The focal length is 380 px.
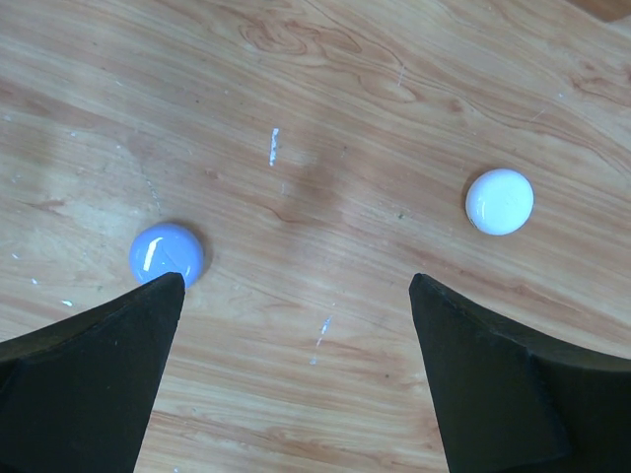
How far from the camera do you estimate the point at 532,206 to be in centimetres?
30.3

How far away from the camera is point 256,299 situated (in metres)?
0.292

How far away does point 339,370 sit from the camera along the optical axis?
1.027ft

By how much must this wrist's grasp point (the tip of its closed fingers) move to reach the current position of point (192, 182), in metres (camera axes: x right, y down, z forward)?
(-0.077, -0.055, 0.119)

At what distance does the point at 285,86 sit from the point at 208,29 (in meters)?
0.061

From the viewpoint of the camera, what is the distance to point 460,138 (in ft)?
0.932

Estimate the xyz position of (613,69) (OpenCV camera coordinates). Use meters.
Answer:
(0.227, -0.124, 0.287)

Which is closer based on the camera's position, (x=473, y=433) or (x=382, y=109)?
(x=473, y=433)

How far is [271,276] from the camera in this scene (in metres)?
0.289

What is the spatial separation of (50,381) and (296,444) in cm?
29.2

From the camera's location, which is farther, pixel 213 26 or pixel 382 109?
pixel 382 109

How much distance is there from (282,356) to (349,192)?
0.139 meters

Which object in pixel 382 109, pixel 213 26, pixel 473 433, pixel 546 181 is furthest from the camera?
pixel 546 181

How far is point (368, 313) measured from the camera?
1.002 feet

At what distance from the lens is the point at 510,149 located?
29.0cm

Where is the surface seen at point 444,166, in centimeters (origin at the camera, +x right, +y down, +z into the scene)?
(9.9, -5.1, 28.7)

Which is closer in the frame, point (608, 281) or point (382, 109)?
point (382, 109)

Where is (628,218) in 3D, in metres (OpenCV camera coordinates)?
(0.263, -0.013, 0.316)

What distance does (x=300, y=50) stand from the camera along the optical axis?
0.258m

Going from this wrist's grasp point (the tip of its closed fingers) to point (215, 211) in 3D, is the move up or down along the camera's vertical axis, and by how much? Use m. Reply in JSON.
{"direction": "up", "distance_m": 0.036}

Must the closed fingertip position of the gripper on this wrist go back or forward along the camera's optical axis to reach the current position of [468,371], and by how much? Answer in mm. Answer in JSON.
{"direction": "back", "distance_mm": 51}

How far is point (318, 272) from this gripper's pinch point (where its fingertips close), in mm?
145

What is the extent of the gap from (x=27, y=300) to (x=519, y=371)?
315 mm

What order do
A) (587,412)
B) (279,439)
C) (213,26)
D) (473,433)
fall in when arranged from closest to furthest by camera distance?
(587,412)
(473,433)
(213,26)
(279,439)

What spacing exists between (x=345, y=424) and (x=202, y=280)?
173mm

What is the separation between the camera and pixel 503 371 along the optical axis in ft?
0.263

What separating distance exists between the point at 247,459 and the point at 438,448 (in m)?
0.169
